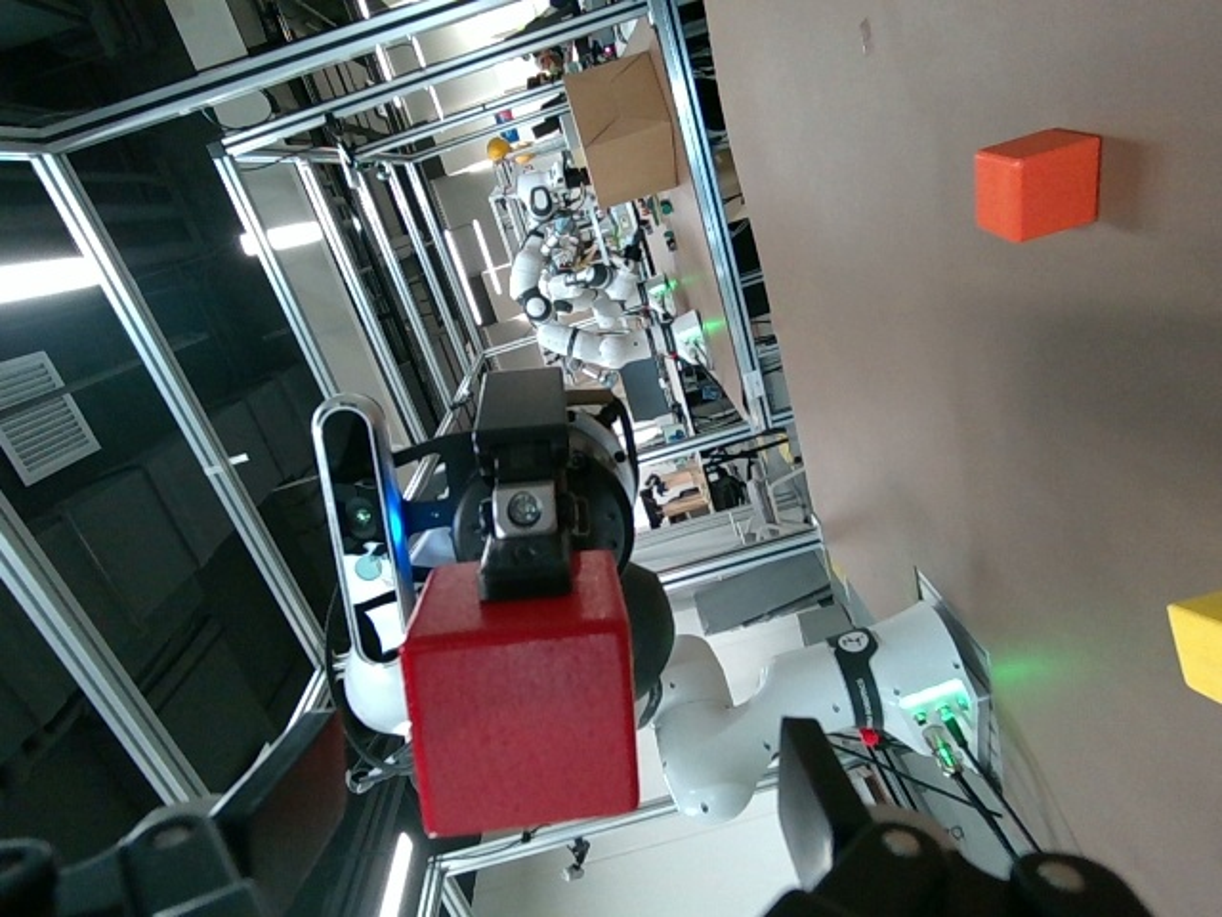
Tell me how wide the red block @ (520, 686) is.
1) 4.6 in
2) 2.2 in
2
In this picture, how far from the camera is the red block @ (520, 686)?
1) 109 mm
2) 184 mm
2
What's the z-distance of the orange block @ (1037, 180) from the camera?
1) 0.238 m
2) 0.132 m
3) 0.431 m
3
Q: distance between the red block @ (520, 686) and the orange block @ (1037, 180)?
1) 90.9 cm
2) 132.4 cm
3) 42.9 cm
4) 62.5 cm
3
